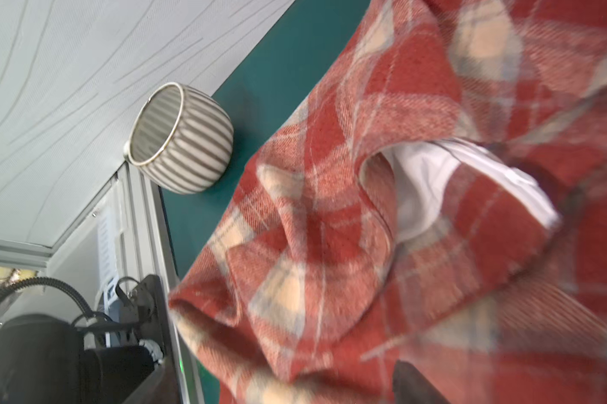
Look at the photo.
Suppose you stand behind the camera facing the same way. Which shoulder, left or right, is the ribbed grey-and-cream bowl seen at column 184, row 145 closer to?
left

From the camera's point of view, which way should the gripper move to reach the skirt, right or left?
right

Which sideways error, right or left from the camera's view, does the gripper have when the skirt is the reference?
left

What sign is the ribbed grey-and-cream bowl seen at column 184, row 145's horizontal offset from centre if leftward counts as positive, positive or negative?
positive

